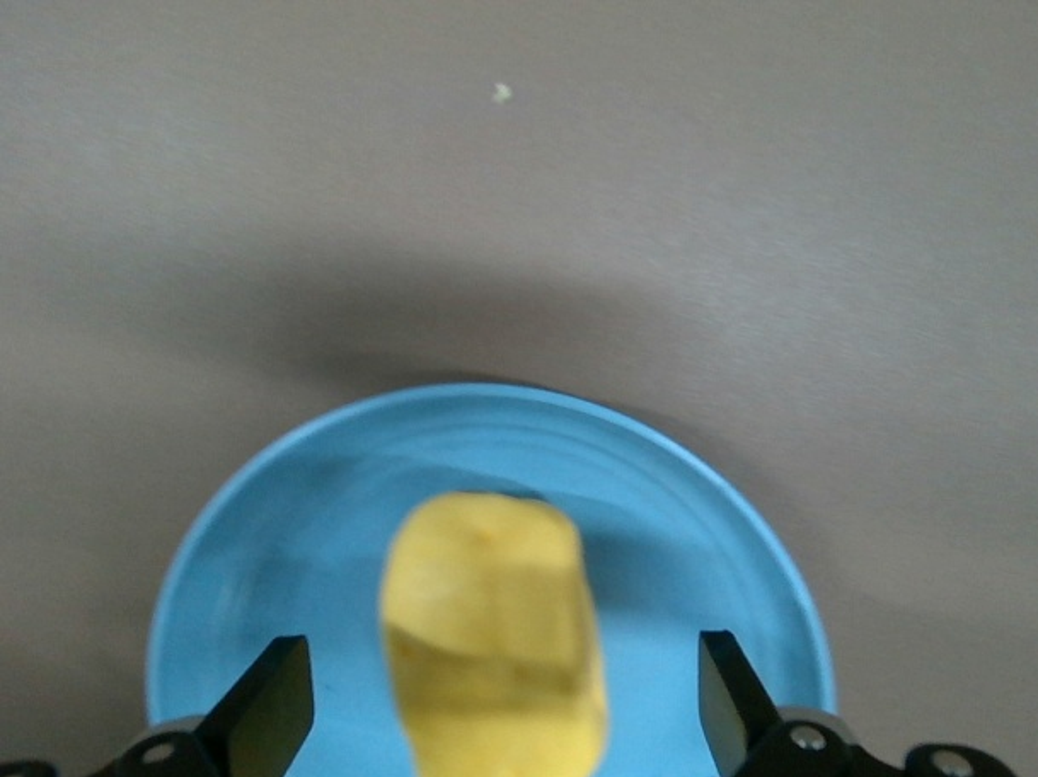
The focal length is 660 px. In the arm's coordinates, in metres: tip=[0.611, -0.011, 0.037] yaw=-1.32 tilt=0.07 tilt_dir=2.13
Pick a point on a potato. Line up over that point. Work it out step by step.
Potato: at (496, 655)
Going straight down, the gripper lands at: (505, 651)
Error right in the picture ≈ -0.001 m
Error up in the picture ≈ 0.002 m
Picture right, in the arm's axes = (cos(yaw), sin(yaw)) = (cos(-1.32), sin(-1.32)) = (0.248, -0.969)
Picture up, in the arm's axes = (-sin(yaw), cos(yaw)) = (0.969, 0.248)
Move = error right × picture right + error up × picture up = -0.001 × (0.248, -0.969) + 0.002 × (0.969, 0.248) = (0.002, 0.001) m
Goal = tip + move = (0.611, -0.011) + (0.002, 0.001) = (0.613, -0.010) m
Distance to move = √(0.002² + 0.001²) = 0.002 m
Lined up to begin with (within 0.02 m)? 0.002 < 0.02, so yes
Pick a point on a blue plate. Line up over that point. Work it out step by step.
Blue plate: at (682, 513)
Going straight down, the gripper lands at: (505, 651)
Error right in the picture ≈ 0.047 m
Error up in the picture ≈ 0.026 m
Picture right, in the arm's axes = (cos(yaw), sin(yaw)) = (cos(-1.32), sin(-1.32)) = (0.248, -0.969)
Picture up, in the arm's axes = (-sin(yaw), cos(yaw)) = (0.969, 0.248)
Move = error right × picture right + error up × picture up = 0.047 × (0.248, -0.969) + 0.026 × (0.969, 0.248) = (0.037, -0.039) m
Goal = tip + move = (0.611, -0.011) + (0.037, -0.039) = (0.648, -0.050) m
Distance to move = √(0.037² + (-0.039)²) = 0.054 m
Lined up to begin with (within 0.02 m)? 0.054 ≥ 0.02, so no
